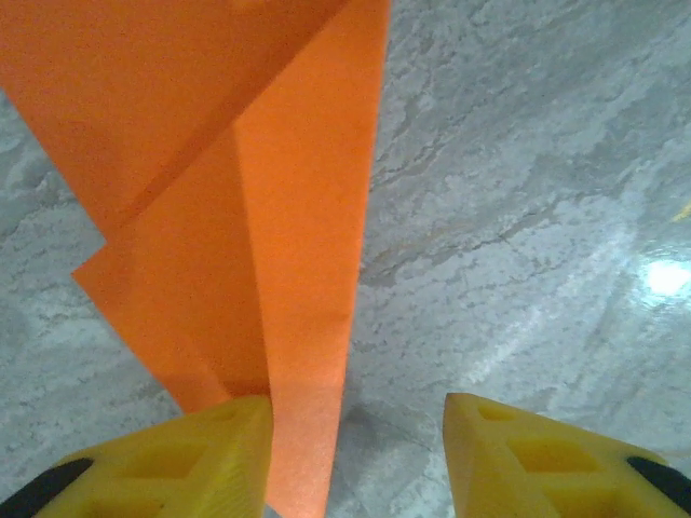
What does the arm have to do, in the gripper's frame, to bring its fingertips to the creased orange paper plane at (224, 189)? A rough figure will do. Move the gripper 4 centimeters left, 4 centimeters up and 4 centimeters forward.
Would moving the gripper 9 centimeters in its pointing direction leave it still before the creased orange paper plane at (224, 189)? No
